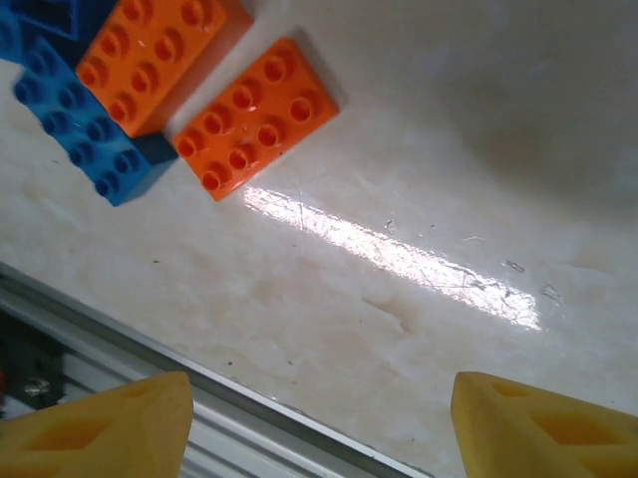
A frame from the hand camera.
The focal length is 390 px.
(1) In image coordinates where x increases rightward, what sign, positive or negative, does the horizontal displacement from the orange brick at pixel (x=277, y=102) to the orange lego at pixel (x=156, y=49) have?
Solution: negative
(2) What sign is the orange lego at pixel (x=156, y=49)'s horizontal offset from centre if leftward counts as positive, negative or positive?
Solution: positive
